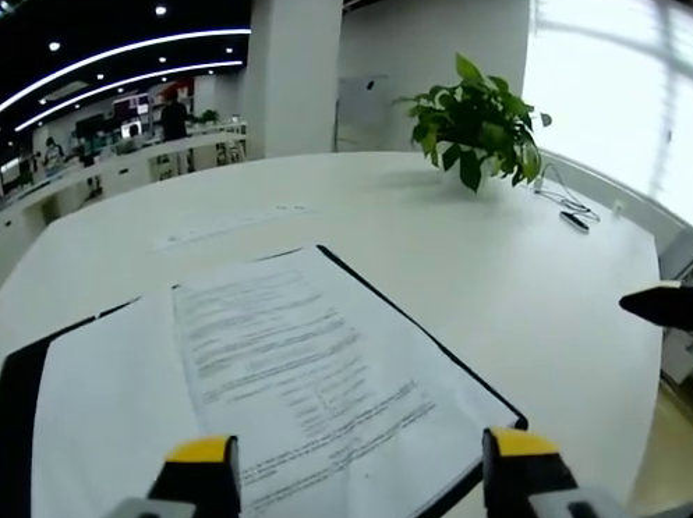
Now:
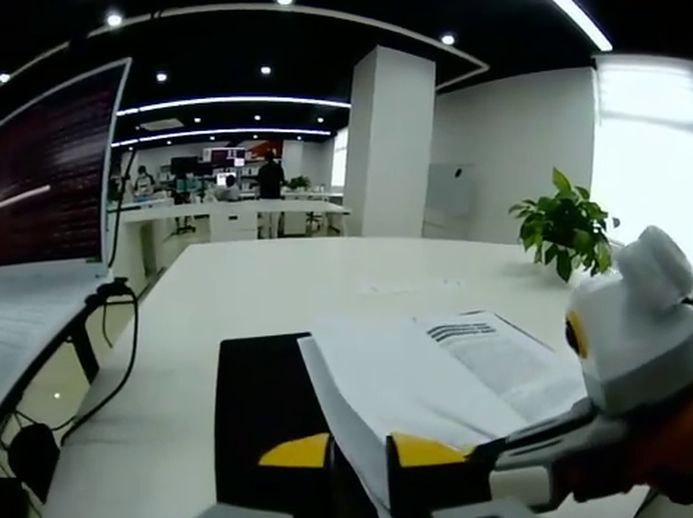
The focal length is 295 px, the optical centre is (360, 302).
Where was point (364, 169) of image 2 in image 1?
[263, 91]
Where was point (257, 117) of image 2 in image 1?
[162, 59]
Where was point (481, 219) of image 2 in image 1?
[396, 129]
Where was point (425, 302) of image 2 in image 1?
[224, 247]
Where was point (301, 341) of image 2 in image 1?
[51, 345]
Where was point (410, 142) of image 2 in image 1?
[314, 58]
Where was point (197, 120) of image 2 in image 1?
[100, 76]
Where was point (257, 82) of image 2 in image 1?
[154, 24]
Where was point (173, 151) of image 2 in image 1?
[83, 113]
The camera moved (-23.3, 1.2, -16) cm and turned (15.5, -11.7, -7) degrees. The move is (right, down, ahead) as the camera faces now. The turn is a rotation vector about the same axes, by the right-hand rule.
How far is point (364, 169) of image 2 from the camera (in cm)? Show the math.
Same point in image 1: (263, 91)
Lens distortion: too large to triangulate
Depth ≈ 272.3 cm
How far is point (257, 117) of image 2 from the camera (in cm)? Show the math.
Same point in image 1: (162, 59)
Lens distortion: too large to triangulate
Depth ≈ 522.5 cm
